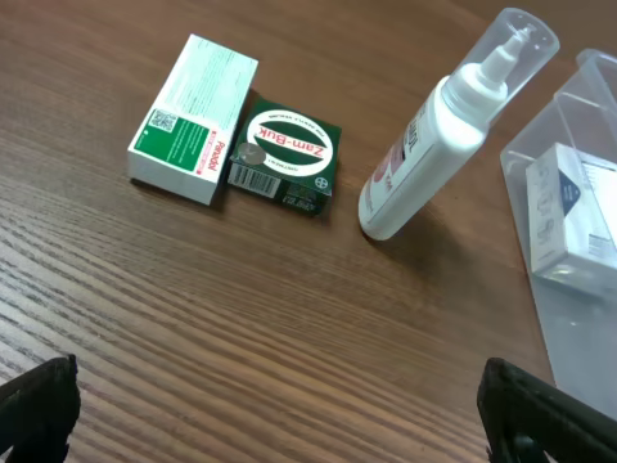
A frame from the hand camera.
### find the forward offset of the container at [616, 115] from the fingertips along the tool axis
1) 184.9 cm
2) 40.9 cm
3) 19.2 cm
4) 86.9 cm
3

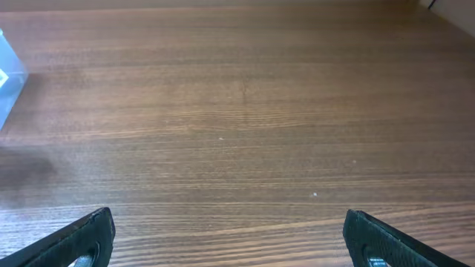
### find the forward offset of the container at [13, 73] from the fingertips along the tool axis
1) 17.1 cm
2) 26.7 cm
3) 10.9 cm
2

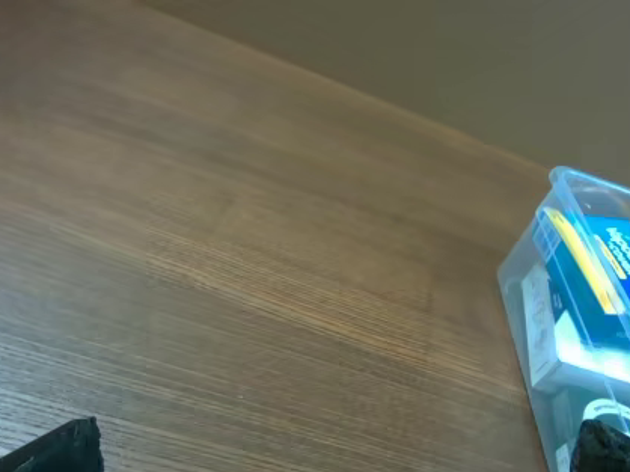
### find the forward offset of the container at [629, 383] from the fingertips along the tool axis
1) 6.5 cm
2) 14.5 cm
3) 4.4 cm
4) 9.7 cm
2

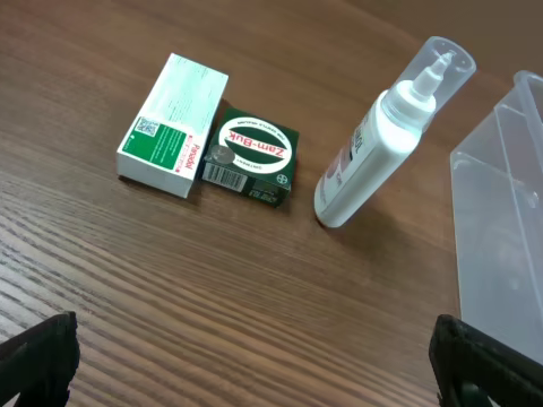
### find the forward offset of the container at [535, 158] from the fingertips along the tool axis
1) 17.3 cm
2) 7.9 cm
1

